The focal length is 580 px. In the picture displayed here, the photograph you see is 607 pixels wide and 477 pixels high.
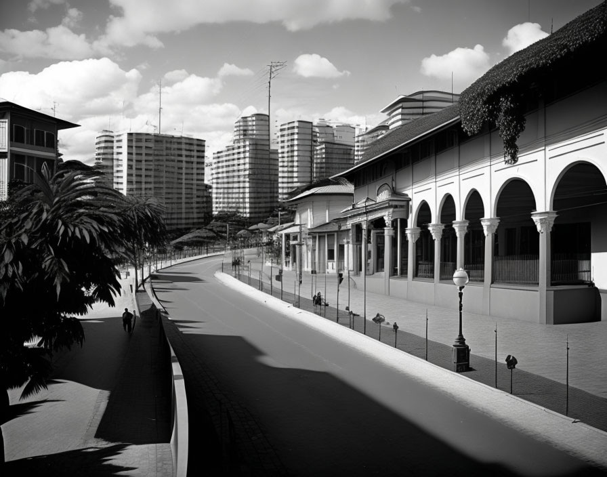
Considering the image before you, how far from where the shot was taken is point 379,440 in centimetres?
1148

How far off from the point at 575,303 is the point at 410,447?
1509cm

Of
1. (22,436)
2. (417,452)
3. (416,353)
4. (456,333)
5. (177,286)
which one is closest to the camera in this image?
(417,452)

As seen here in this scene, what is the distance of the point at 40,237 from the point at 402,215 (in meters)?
29.2

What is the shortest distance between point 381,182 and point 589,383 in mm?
28394

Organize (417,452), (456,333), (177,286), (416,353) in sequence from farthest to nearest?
(177,286), (456,333), (416,353), (417,452)

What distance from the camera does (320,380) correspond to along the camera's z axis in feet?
54.3

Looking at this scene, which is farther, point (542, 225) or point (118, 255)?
point (542, 225)

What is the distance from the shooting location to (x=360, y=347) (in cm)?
2133

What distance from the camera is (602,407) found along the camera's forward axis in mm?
12547

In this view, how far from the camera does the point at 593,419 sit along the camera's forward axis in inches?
464

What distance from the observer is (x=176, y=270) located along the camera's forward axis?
71.0m

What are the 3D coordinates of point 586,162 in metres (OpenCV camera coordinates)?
(10.36, -2.79, 21.08)

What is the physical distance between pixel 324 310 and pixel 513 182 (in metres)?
11.0

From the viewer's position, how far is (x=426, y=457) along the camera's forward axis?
1059cm

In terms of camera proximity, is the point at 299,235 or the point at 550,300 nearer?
the point at 550,300

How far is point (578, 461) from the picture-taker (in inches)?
400

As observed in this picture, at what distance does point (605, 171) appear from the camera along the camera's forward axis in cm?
1988

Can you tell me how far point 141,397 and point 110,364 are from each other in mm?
5053

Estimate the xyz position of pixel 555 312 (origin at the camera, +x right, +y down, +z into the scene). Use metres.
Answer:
(10.02, 2.95, 22.86)

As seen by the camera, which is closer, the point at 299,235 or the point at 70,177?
the point at 70,177

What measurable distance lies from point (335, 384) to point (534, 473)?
6.98 meters

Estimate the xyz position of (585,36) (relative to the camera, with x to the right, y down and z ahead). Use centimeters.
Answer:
(901, -643, 1838)
